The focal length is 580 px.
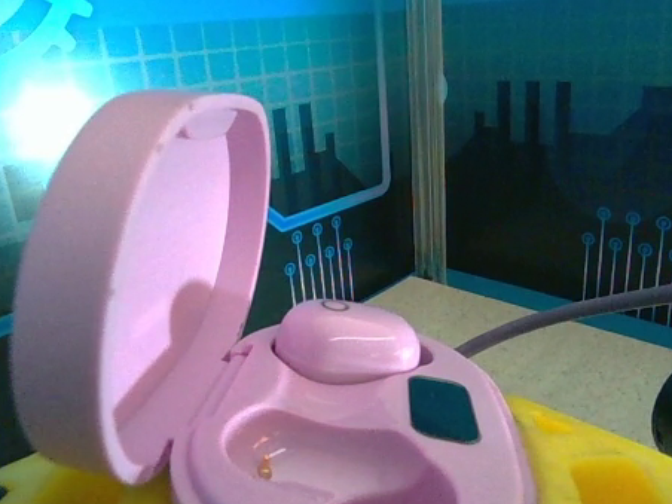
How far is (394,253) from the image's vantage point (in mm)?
924

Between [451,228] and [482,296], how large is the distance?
0.144m

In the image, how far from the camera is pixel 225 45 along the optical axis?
0.637 meters

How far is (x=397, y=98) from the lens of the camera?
0.854m

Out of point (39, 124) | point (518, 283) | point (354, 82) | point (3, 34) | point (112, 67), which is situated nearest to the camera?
point (3, 34)

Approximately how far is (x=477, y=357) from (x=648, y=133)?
13.41 inches

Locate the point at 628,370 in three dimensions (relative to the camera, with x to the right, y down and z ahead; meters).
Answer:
(0.325, 0.132, 0.642)

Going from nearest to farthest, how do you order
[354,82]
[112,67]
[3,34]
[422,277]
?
[3,34] < [112,67] < [354,82] < [422,277]

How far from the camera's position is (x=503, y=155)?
828 millimetres

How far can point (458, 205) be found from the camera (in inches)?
35.87

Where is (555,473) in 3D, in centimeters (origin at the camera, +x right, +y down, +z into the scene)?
(2.4, 2.5, 6.5)

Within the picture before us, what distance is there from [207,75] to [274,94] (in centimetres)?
9.6

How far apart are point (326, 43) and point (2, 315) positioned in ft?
1.592

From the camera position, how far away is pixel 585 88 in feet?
2.352

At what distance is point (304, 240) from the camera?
78.0 centimetres

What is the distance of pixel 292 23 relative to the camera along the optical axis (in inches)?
27.33

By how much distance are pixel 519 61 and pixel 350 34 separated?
232 mm

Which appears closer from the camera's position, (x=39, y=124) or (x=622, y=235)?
(x=39, y=124)

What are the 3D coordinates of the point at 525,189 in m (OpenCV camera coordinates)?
(0.272, -0.090, 0.821)

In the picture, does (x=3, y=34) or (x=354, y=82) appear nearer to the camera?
(x=3, y=34)

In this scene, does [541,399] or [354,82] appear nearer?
[541,399]

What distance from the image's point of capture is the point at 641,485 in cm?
6.6

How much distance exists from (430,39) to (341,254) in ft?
1.120
